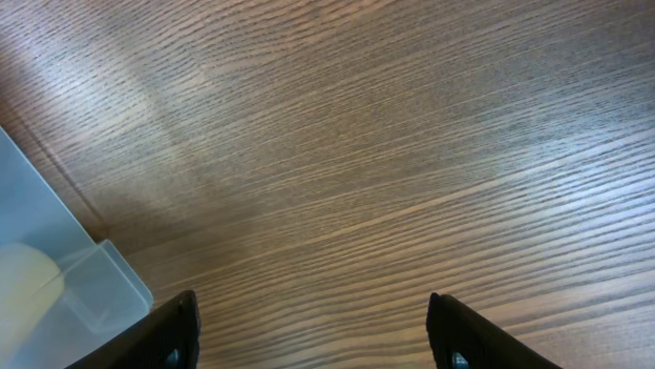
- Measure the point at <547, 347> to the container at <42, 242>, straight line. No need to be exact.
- Somewhere around 40 cm.
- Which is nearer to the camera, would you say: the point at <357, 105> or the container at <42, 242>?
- The point at <357, 105> is closest.
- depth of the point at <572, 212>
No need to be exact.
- Roughly 22 cm from the viewpoint.
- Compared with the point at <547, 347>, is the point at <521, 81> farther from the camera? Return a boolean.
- False
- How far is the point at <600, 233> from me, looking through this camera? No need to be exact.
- Around 23 cm.
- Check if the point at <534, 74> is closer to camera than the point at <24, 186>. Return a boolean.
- True
